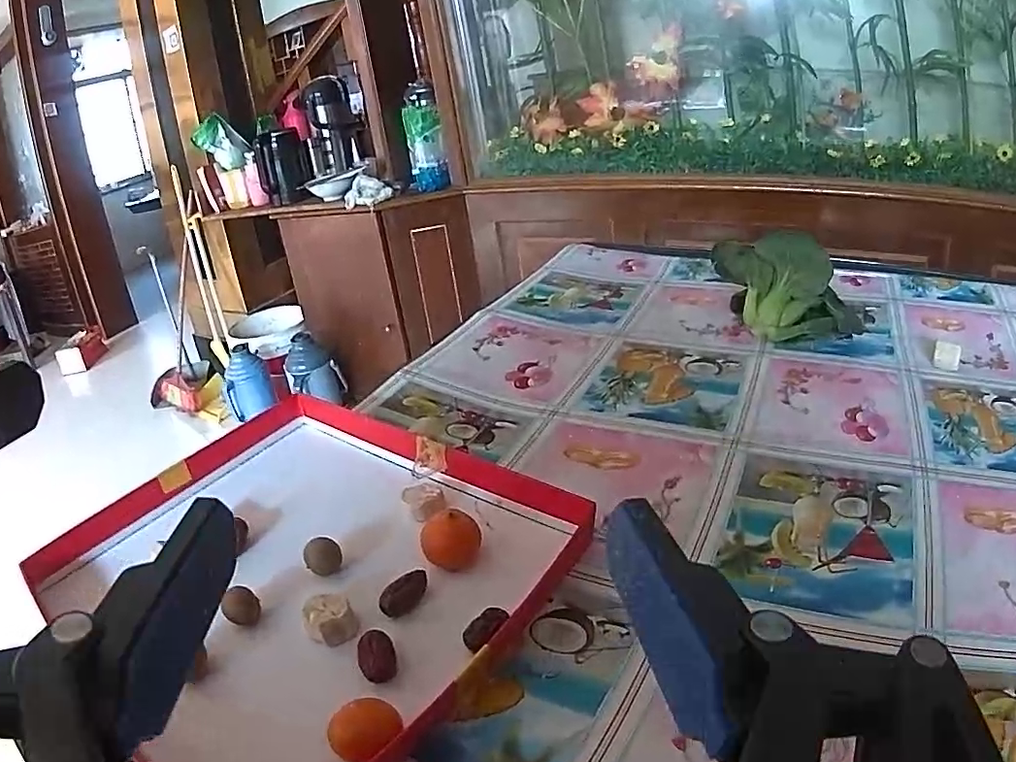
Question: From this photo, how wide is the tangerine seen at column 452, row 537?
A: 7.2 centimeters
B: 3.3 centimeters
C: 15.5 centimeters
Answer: B

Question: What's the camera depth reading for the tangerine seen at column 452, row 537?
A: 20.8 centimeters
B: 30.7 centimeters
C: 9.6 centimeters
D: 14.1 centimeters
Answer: B

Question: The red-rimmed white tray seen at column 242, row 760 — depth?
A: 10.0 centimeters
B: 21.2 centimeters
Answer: B

